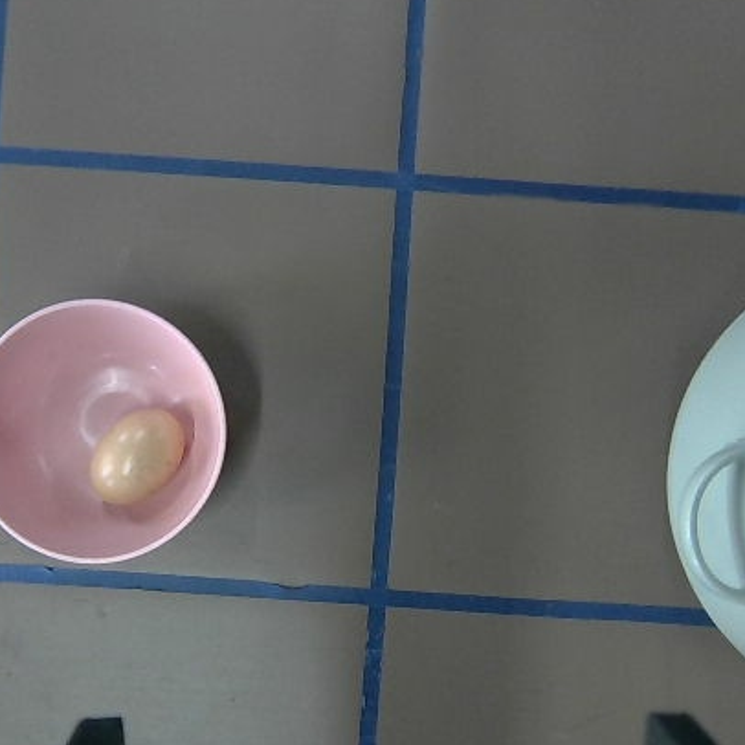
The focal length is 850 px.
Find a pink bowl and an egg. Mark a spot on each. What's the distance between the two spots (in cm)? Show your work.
Pink bowl: pixel (77, 364), depth ≈ 46.7 cm
Egg: pixel (138, 454), depth ≈ 45.2 cm
Difference across the image ≈ 6.1 cm
Depth difference = 46.7 - 45.2 = 1.5 cm
Total distance = sqrt(difference across the image^2 + depth difference^2) = sqrt(6.1^2 + 1.5^2) = 6.3 cm
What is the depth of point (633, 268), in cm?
48.6
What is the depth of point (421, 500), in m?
0.487
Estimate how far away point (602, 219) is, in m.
0.486
